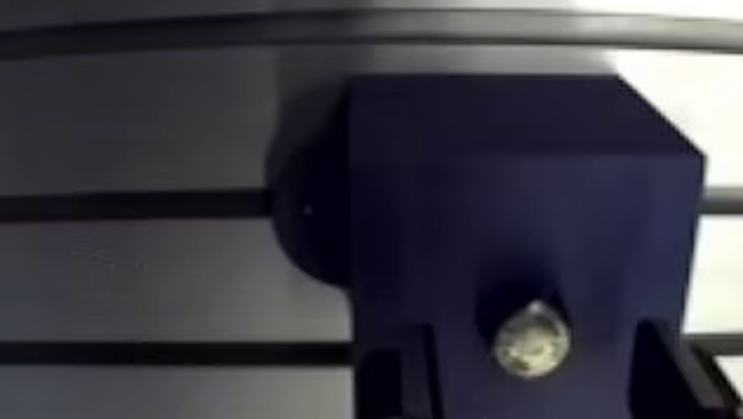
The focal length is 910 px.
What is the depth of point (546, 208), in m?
0.180
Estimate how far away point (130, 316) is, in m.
0.271
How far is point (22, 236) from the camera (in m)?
0.259
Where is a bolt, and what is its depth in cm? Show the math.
Position in the image: (534, 333)
Edge pixels: (505, 369), (558, 316)
Size in pixels = √((558 − 505)² + (369 − 316)²) = 75 px
Actual size ≈ 1.6 cm
Depth = focal length × actual size / size in pixels = 910 × 1.6 / 75 = 19.4 cm
